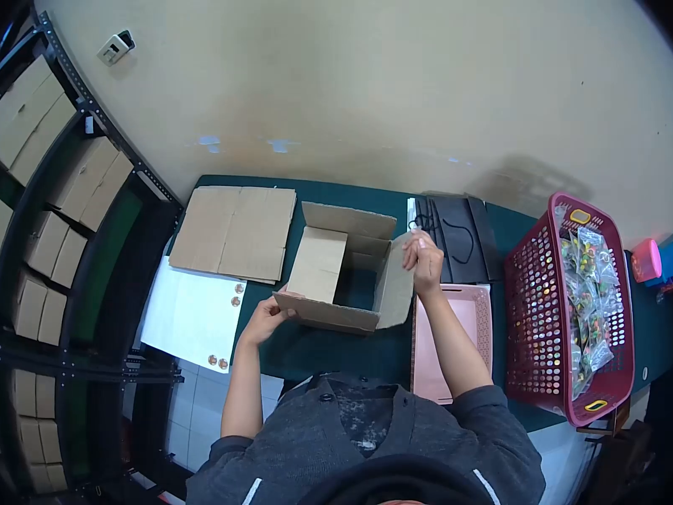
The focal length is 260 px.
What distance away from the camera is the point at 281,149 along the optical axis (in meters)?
0.752

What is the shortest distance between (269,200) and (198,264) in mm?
313

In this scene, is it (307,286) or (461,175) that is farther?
(461,175)

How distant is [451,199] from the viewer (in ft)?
2.605

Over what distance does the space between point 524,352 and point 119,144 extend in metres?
1.486

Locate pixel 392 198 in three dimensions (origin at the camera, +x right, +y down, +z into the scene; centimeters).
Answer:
(18.9, -18.5, 85.1)

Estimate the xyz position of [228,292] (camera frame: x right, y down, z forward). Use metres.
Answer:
(-0.326, 0.120, 0.724)

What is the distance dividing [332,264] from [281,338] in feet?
0.910

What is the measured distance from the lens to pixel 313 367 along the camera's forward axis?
0.611m

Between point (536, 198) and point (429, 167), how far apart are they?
404mm

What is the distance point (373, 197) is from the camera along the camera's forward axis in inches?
33.83

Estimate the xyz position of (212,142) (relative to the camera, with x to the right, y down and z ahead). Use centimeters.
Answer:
(-42.5, -38.1, 75.5)

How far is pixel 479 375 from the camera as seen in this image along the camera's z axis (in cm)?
37.2

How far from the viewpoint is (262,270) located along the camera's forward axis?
723 millimetres

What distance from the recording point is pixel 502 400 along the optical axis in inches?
12.14

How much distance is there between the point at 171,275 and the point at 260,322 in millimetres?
491

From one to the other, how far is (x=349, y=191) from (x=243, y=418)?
0.730 meters

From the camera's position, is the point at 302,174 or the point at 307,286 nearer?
the point at 307,286

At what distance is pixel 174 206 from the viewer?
1171 mm

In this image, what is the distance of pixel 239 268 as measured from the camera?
2.404ft
